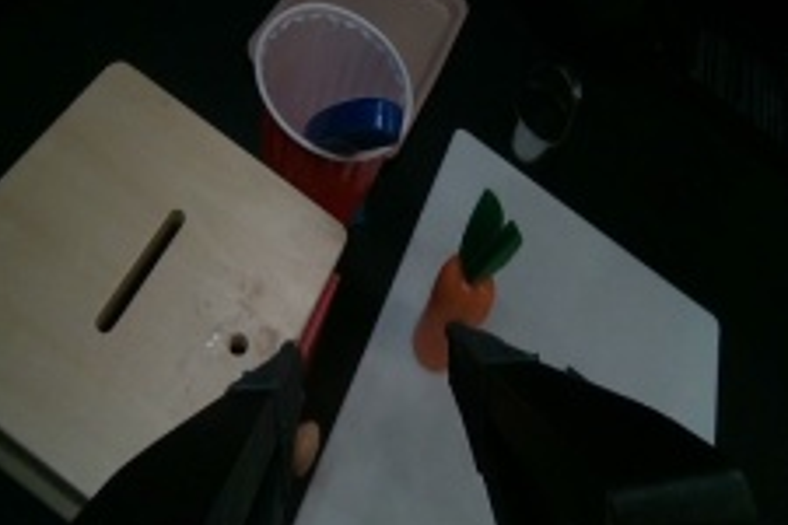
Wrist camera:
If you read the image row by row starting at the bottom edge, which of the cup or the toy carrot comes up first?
the toy carrot
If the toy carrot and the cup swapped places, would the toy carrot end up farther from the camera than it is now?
yes
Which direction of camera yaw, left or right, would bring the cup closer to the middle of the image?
right
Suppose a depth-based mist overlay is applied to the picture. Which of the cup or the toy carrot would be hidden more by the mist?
the cup
